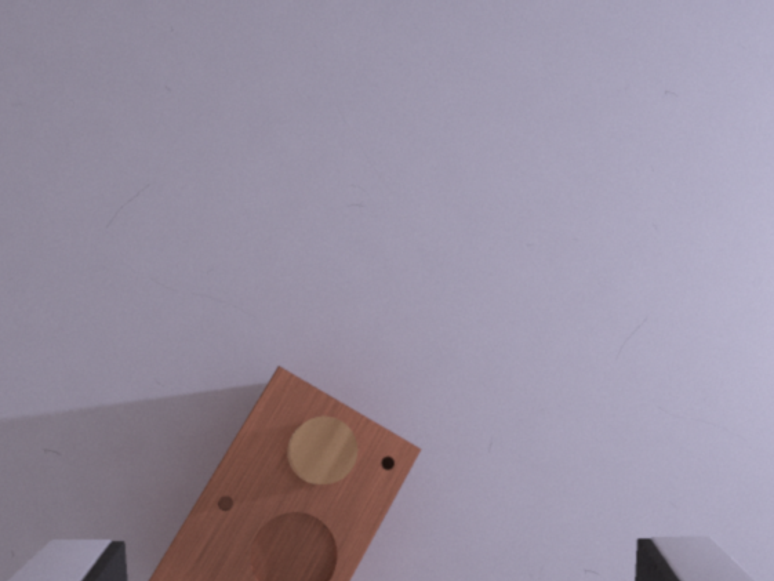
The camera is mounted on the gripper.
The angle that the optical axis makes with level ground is 74 degrees.
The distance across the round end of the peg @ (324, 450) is 20 mm.
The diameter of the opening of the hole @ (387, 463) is 4 mm.
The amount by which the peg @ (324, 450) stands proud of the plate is 16 mm.
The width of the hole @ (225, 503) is 5 mm.
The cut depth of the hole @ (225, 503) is 7 mm.
